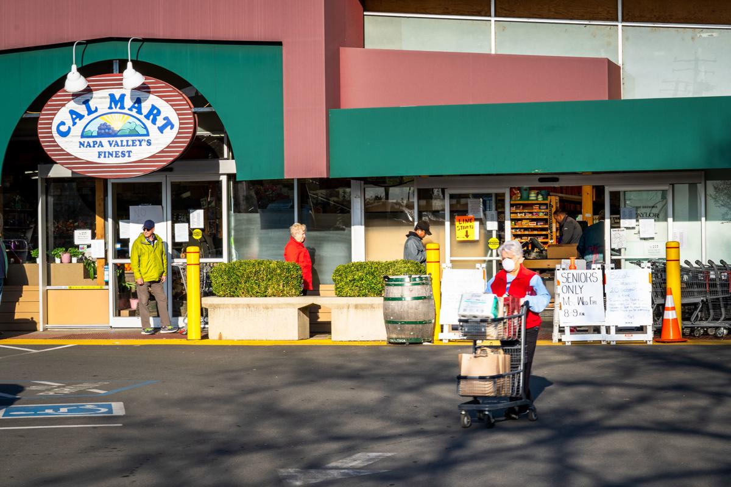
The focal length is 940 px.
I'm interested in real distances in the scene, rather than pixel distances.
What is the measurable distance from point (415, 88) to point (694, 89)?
543 centimetres

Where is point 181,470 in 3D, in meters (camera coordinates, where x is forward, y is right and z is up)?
(7.18, -1.41, -1.74)

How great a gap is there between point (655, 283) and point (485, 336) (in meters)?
7.22

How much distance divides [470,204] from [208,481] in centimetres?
1128

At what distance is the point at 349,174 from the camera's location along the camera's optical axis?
15.8 meters

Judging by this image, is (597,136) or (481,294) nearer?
(481,294)

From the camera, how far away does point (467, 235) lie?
57.0 feet

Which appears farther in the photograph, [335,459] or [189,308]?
[189,308]

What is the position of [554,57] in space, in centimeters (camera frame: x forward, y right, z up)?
(1720, 345, 341)

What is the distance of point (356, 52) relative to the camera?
1692 cm

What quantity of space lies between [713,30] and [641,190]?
362 centimetres

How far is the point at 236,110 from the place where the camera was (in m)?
15.9

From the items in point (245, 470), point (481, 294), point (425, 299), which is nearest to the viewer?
point (245, 470)

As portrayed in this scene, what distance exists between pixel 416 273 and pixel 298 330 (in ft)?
6.94

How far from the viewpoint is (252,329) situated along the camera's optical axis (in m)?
15.1

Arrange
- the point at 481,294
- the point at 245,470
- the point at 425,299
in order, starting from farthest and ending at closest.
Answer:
the point at 425,299 > the point at 481,294 > the point at 245,470

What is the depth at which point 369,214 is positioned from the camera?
17.3m

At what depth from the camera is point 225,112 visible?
52.0 feet

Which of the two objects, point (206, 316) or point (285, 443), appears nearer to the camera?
point (285, 443)

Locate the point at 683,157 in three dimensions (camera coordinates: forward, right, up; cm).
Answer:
(1531, 519, 140)

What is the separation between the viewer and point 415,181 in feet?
56.4

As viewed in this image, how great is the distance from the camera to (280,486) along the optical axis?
21.9 ft

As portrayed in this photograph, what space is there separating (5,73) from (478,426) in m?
11.6
